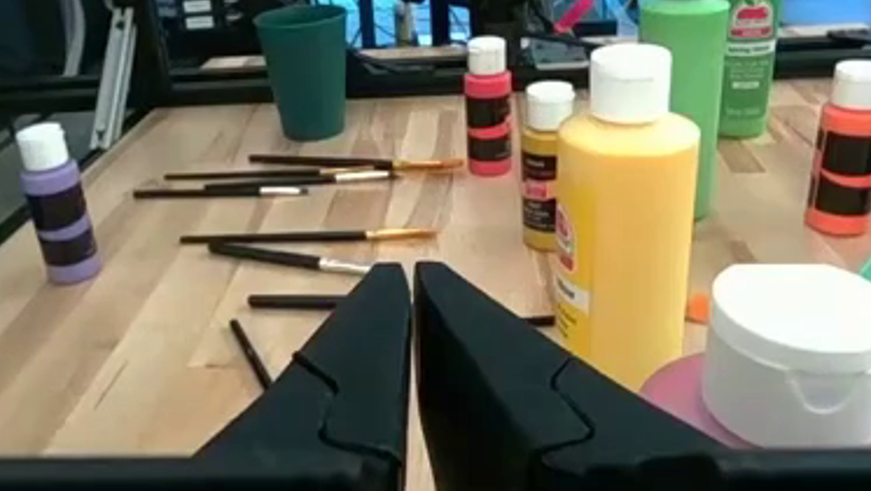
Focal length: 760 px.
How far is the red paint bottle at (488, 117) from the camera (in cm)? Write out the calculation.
True size ≈ 10.1 cm
Opposite edges: (488, 38), (488, 174)
Size in the image = 174 − 38 = 136 px
Depth = focal length × true size ÷ size in the image = 760 × 10.1 ÷ 136 = 56.4 cm
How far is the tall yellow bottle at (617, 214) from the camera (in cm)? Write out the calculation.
True size ≈ 4.8 cm
Opposite edges: (556, 210), (693, 221)
Size in the image = √((693 − 556)² + (221 − 210)²) = 137 px
Depth = focal length × true size ÷ size in the image = 760 × 4.8 ÷ 137 = 26.6 cm
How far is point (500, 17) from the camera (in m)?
0.723
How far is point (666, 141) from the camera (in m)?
0.259
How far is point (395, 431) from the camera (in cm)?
6.3
